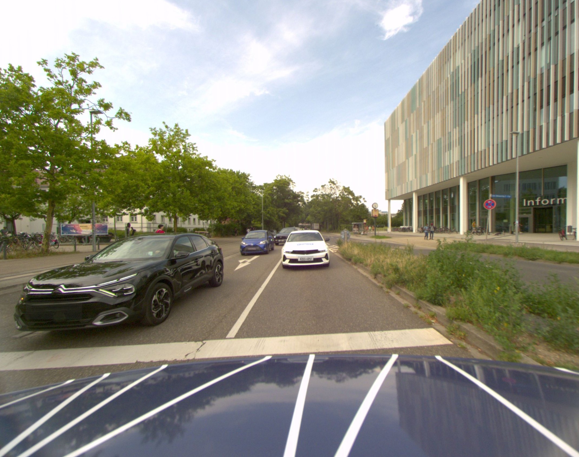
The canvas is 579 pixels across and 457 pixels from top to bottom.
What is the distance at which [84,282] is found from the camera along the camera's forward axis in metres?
4.08

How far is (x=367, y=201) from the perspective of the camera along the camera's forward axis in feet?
224

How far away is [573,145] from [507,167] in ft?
26.8

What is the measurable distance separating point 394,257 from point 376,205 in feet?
101

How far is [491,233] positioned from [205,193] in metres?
35.6

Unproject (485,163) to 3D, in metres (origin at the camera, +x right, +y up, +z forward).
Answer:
(23.03, 7.64, 26.65)

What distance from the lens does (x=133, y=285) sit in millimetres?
4005

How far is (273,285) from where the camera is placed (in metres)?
7.27

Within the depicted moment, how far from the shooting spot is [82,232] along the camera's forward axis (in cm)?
2422

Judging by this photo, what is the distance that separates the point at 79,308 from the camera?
3.50 metres

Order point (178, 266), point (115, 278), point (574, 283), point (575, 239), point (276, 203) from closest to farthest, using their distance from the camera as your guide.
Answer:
point (115, 278) < point (178, 266) < point (574, 283) < point (575, 239) < point (276, 203)

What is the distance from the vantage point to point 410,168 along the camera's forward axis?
1827 inches

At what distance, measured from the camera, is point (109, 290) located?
12.2 ft

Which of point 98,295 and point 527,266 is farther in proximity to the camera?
point 527,266

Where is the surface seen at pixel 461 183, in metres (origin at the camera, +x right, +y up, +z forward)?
(23.70, 6.17, 31.58)

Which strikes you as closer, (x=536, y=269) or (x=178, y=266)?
(x=178, y=266)

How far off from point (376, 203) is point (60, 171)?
113 ft

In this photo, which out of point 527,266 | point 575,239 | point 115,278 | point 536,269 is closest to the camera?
point 115,278

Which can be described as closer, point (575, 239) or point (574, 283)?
point (574, 283)

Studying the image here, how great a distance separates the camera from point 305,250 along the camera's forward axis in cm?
879

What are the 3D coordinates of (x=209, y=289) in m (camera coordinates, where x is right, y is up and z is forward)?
(-2.05, -1.61, 6.64)

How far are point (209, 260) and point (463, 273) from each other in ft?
19.1

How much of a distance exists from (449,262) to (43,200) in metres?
20.0
